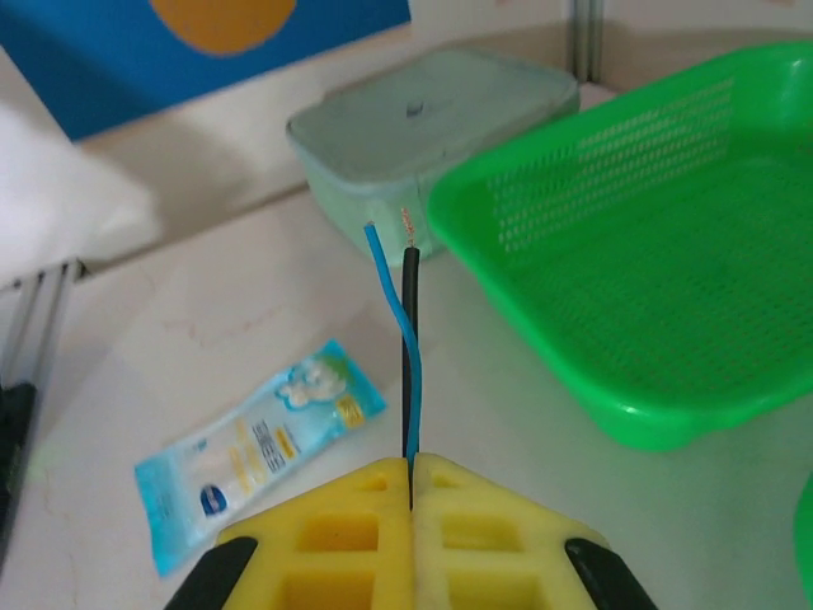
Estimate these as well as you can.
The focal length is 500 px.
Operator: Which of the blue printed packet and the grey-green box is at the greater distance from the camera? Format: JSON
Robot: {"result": "grey-green box"}
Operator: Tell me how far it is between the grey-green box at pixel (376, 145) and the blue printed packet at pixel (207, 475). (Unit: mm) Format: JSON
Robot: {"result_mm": 317}
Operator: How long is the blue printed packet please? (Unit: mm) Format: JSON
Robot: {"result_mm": 175}
